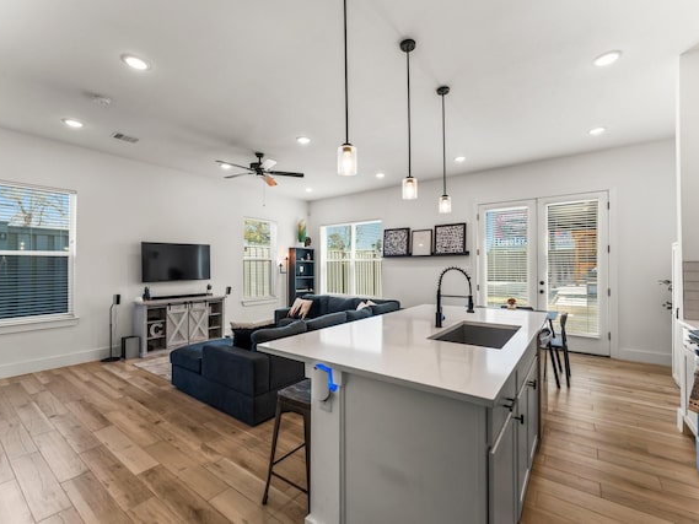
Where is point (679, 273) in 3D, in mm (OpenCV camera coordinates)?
(2591, 88, 2590)

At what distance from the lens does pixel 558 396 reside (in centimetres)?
339

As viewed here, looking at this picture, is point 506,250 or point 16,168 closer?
point 16,168

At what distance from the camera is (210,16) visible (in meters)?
2.20

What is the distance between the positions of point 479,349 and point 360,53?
2271 mm

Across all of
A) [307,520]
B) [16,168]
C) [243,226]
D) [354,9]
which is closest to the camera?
[307,520]

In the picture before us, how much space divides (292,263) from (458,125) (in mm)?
4634

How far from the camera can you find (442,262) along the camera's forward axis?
605 cm

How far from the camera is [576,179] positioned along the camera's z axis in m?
4.83

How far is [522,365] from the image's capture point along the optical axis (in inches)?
71.1

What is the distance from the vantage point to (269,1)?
2.07 meters

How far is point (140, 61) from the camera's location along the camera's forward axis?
267cm

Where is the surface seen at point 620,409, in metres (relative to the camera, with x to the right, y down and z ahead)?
(2.51, 1.37, 3.07)

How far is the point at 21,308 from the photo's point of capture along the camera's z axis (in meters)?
4.23

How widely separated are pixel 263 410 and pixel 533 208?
4.71 metres

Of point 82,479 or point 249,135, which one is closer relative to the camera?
point 82,479

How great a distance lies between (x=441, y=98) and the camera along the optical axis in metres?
3.24

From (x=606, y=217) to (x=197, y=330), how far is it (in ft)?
20.7

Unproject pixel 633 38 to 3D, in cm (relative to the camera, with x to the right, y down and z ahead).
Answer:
(201, -159, 235)

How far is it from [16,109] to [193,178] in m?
2.45

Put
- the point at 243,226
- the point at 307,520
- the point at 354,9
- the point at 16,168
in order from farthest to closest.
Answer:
the point at 243,226 → the point at 16,168 → the point at 354,9 → the point at 307,520

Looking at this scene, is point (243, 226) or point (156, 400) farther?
point (243, 226)

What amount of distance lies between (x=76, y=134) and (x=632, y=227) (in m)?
7.24
